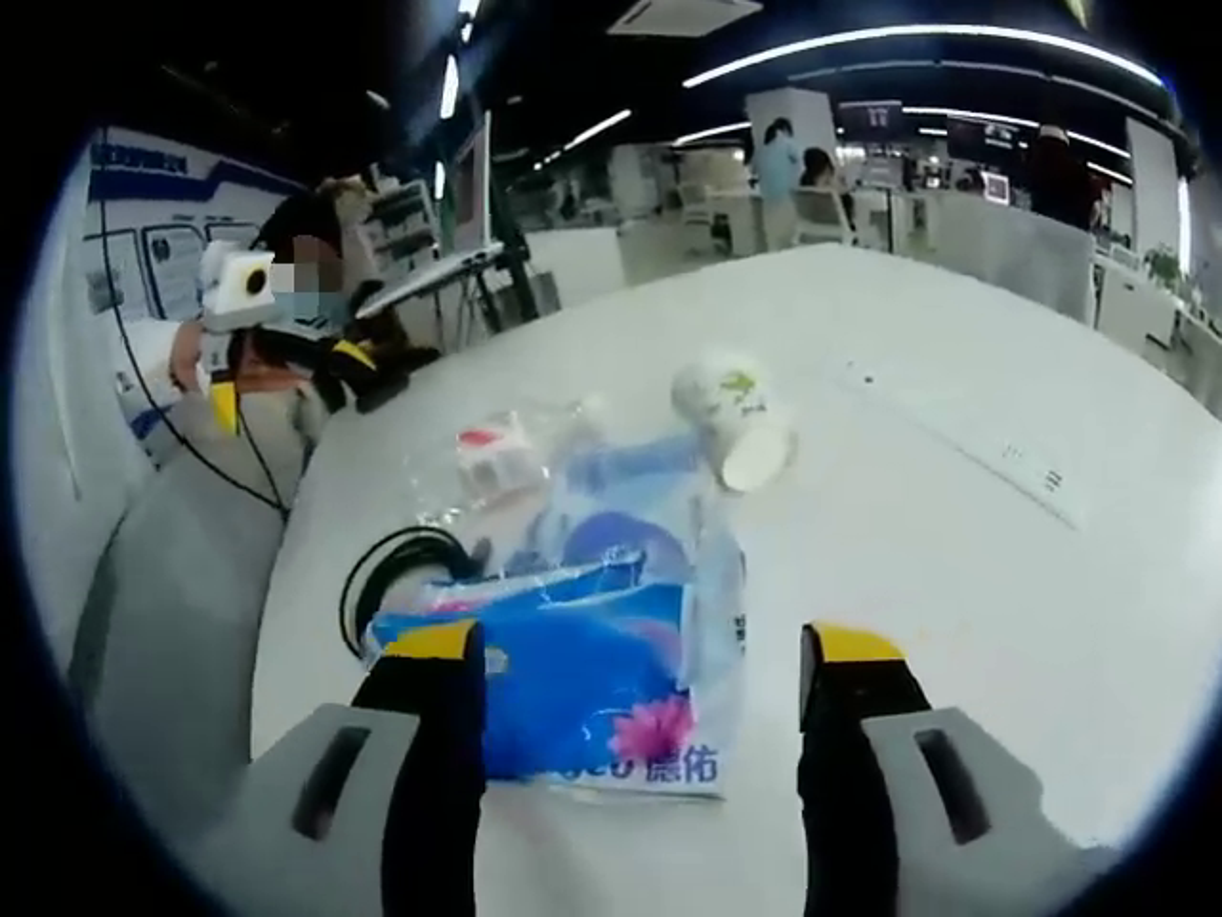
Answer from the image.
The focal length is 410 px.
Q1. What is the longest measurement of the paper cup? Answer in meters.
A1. 0.09 m

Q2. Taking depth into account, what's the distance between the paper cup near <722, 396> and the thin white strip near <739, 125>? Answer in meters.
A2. 5.13 m

